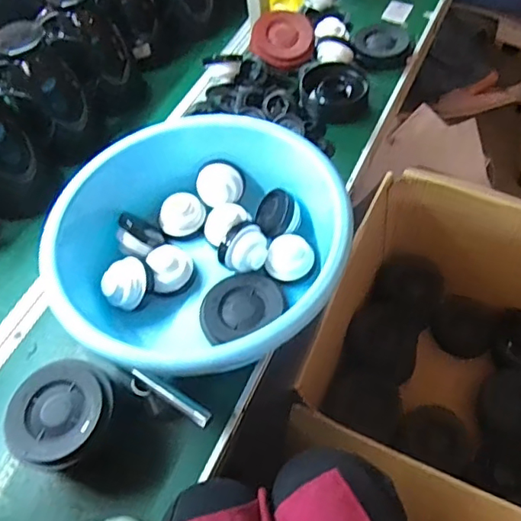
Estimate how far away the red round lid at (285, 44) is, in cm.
95.2
